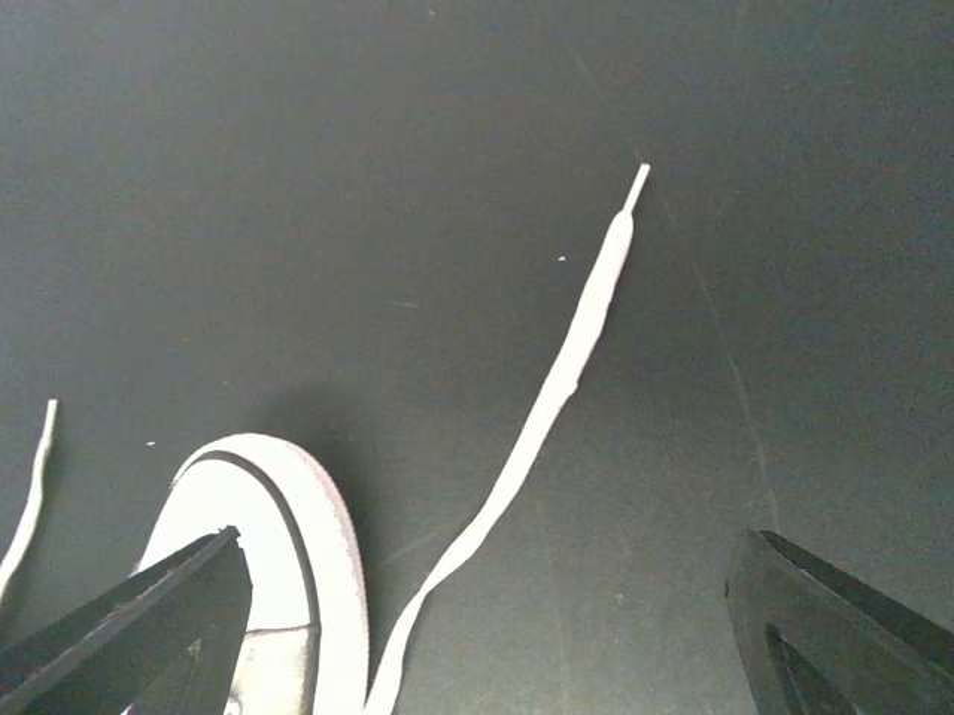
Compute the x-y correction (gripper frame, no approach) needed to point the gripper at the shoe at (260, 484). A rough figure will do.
7 cm to the left, 5 cm down
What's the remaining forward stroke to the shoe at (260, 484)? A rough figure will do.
about 8 cm
